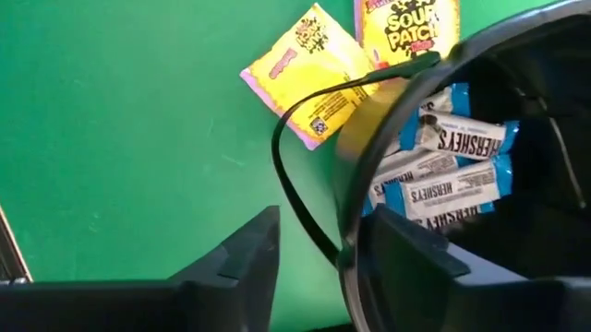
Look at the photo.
The distance between the lens and the surface at (205, 212) is 9.4 inches.
The surface at (334, 283) is at a depth of 10.3 inches.
The camera is separated from the surface at (78, 109) by 8.5 inches.
As the crow flies, the surface at (78, 109) to the surface at (6, 119) is 2.0 inches.
The camera is separated from the surface at (181, 101) by 8.6 inches.
The direct distance between the surface at (181, 101) and the surface at (334, 283) works out to 7.7 inches.
